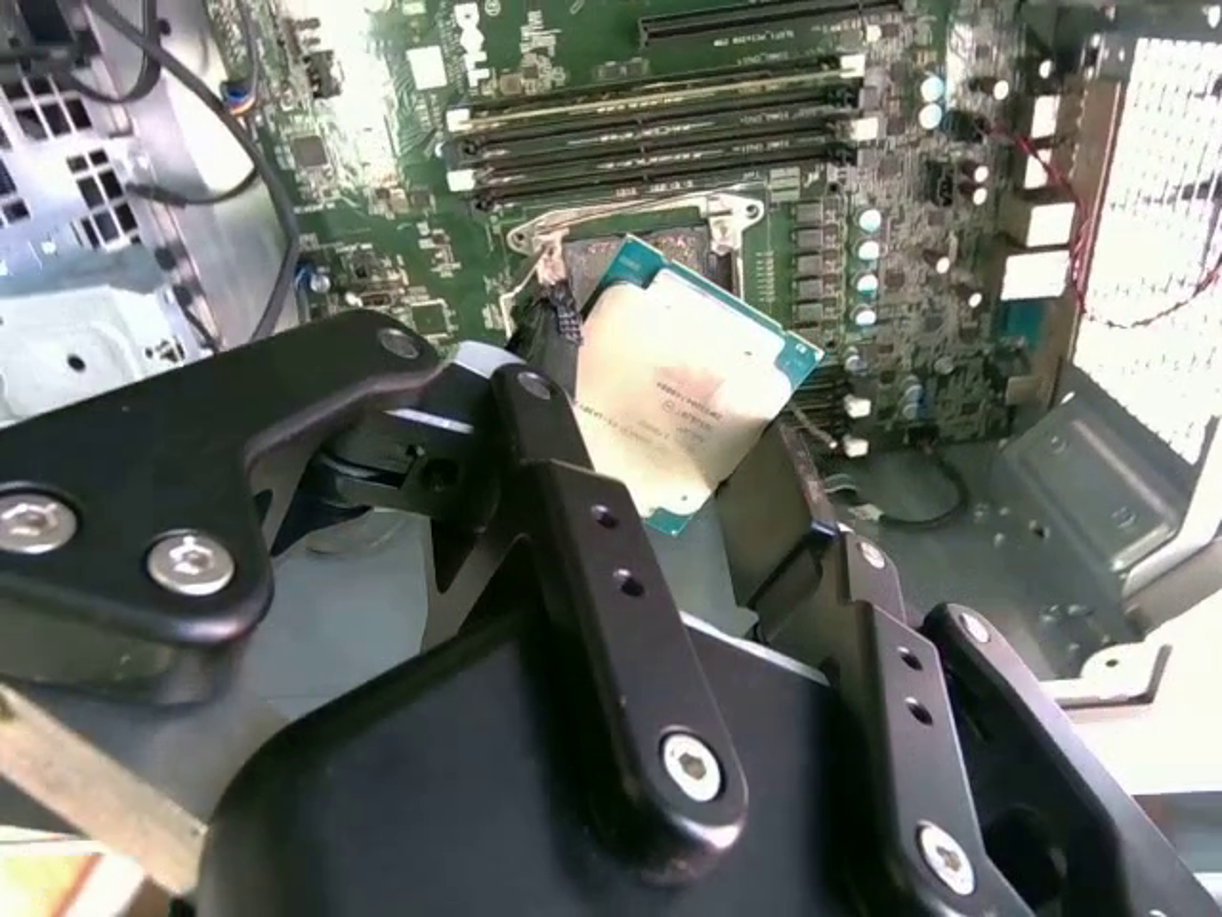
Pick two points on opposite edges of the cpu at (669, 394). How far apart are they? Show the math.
True size: about 4.1 cm
Edges: (582, 341), (753, 446)
Apparent size = sqrt((753 - 582)^2 + (446 - 341)^2) = 201 px
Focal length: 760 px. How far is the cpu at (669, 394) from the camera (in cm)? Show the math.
Distance = focal length * true size / apparent size = 760 * 4.1 / 201 = 15.5 cm
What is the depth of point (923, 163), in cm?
28.9
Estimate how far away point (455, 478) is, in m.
0.11
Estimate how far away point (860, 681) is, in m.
0.09
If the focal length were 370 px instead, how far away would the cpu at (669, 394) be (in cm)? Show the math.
Distance = focal length * true size / apparent size = 370 * 4.1 / 201 = 7.5 cm
